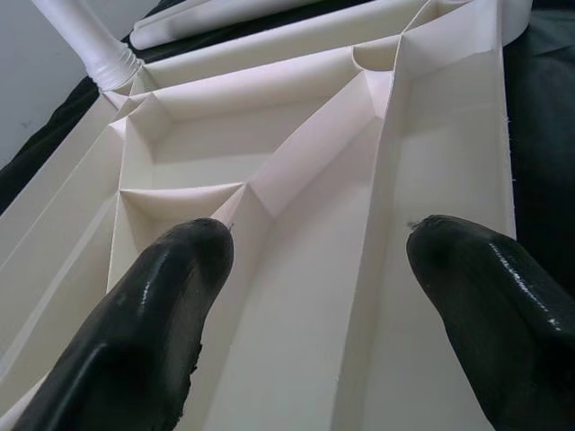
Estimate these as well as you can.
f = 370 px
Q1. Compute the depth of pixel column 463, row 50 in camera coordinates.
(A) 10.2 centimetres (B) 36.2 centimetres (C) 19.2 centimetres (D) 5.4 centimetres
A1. C

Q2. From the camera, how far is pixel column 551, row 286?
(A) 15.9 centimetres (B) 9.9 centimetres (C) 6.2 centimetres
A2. C

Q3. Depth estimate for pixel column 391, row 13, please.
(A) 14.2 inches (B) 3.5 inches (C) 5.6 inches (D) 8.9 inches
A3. D

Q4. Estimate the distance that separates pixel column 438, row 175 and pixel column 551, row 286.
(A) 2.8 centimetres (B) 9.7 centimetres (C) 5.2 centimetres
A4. B

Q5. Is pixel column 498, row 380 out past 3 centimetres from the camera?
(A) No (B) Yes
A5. B

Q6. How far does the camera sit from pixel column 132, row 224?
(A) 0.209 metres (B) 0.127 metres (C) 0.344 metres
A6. A

